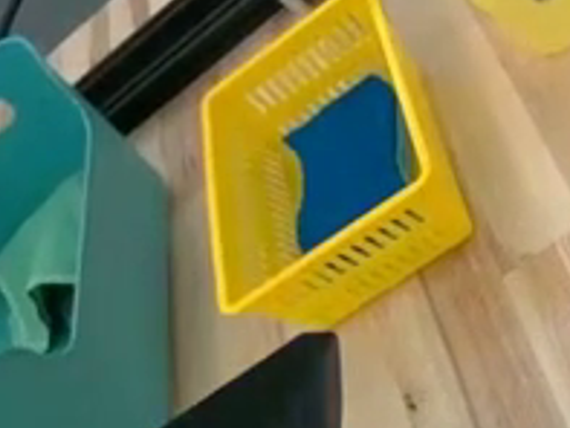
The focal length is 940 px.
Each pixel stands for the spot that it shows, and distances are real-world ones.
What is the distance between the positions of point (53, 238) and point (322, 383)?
1.686 feet

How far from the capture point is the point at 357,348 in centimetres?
42.9

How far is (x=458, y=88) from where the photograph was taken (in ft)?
1.546

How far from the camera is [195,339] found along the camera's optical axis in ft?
1.683

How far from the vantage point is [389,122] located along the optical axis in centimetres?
46.8

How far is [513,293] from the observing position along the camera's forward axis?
0.382 metres

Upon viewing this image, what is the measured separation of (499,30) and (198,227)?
21.0 cm

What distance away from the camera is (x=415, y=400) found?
15.36 inches

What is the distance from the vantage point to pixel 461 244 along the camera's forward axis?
16.36 inches

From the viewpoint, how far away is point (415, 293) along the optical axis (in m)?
0.421

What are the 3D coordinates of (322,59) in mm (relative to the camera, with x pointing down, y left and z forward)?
(-81, -22, 496)

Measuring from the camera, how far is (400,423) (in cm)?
38.9

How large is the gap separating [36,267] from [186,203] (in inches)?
3.64

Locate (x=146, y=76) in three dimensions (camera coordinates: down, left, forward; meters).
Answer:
(-0.095, 0.091, 0.674)

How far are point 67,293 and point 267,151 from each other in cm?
15.8

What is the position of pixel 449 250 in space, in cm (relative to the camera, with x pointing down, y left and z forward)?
(1.6, -7.5, 41.8)
